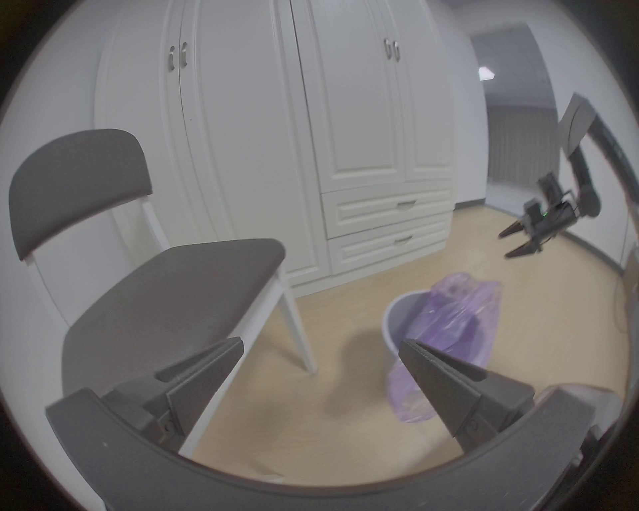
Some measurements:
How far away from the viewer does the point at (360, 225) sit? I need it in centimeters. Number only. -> 70.0
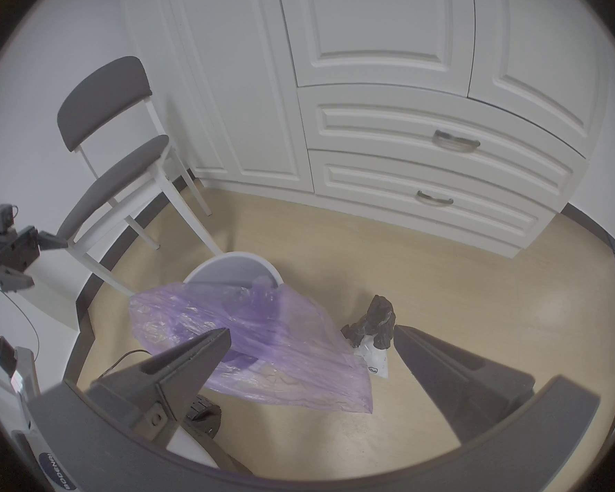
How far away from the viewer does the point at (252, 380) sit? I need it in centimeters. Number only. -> 18.7
